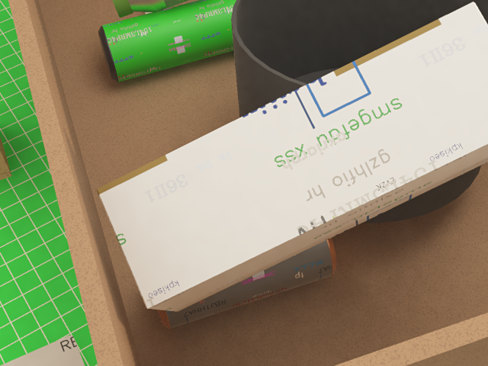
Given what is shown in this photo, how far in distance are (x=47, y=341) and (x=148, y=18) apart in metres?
0.301

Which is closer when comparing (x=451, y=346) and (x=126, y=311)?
(x=451, y=346)

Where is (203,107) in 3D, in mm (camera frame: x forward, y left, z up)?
(725, 36, 69)

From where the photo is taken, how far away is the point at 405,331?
22.93 inches

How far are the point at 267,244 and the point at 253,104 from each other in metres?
0.166

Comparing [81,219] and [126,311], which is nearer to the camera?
[81,219]

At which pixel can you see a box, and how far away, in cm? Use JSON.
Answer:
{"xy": [306, 165], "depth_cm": 42.8}

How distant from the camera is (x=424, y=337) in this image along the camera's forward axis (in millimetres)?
344

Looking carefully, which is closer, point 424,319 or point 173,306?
point 173,306

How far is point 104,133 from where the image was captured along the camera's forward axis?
712 millimetres

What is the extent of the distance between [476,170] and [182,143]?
25.1cm

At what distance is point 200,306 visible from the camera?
1.849ft

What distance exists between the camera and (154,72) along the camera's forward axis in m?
0.755

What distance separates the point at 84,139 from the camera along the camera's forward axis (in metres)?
0.709

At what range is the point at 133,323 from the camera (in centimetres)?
59.7

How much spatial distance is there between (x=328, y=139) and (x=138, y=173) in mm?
106

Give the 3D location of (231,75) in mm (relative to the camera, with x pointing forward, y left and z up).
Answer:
(747, 12, 100)

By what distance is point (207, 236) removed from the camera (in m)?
0.429
